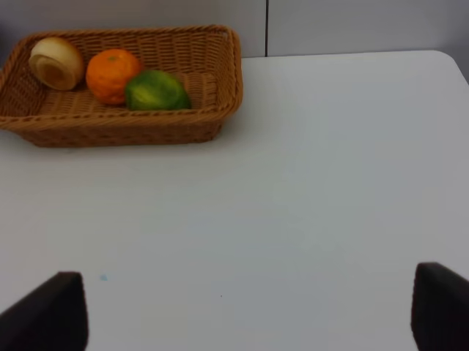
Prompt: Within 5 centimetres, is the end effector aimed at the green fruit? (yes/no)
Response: no

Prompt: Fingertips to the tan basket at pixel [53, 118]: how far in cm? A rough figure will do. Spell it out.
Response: forty-three centimetres

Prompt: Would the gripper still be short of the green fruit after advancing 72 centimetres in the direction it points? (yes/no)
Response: no

